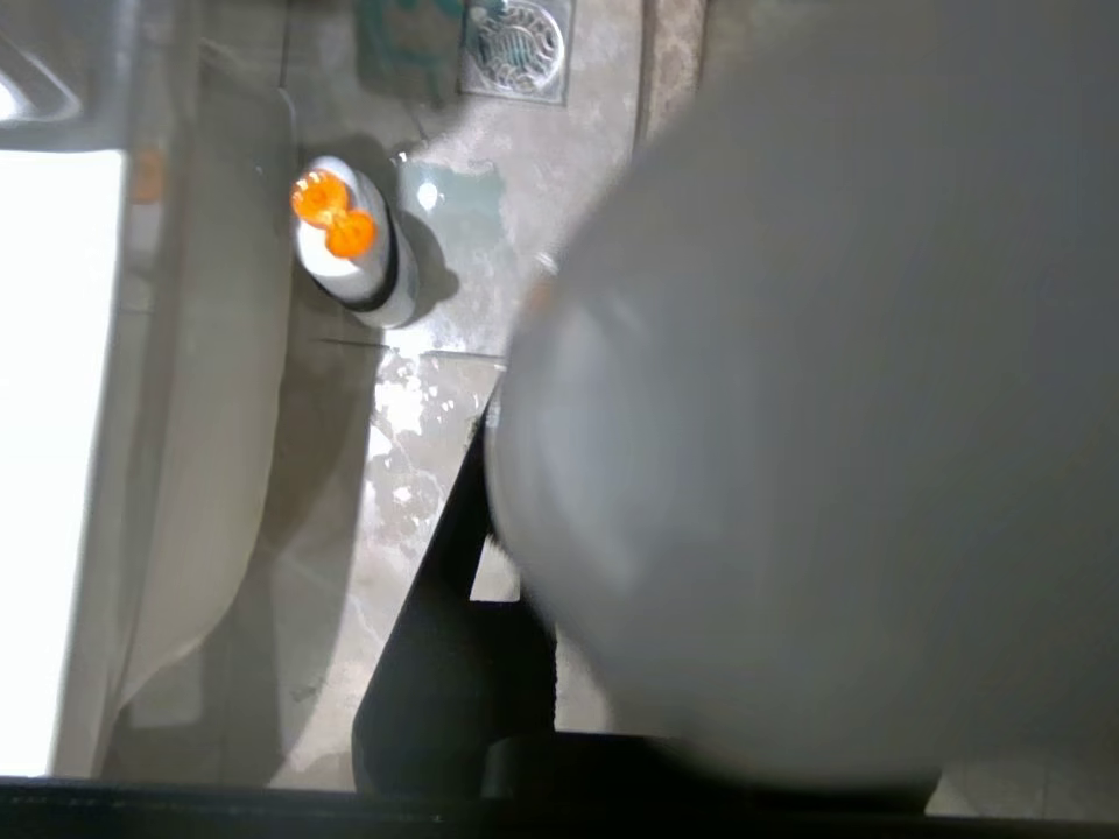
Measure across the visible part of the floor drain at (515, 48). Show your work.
Actual size ~ 9.7 cm
Opposite edges: (465, 45), (566, 52)
Size in the image = sqrt((566 - 465)**2 + (52 - 45)**2) = 101 px
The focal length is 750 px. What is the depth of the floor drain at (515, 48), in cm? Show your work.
Distance from the camera = focal length * actual size / size in the image = 750 * 9.7 / 101 = 72.0 cm
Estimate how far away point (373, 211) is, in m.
0.456
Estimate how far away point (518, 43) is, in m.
0.711
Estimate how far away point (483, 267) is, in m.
0.705
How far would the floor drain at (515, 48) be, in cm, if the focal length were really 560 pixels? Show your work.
Distance from the camera = focal length * actual size / size in the image = 560 * 9.7 / 101 = 53.8 cm
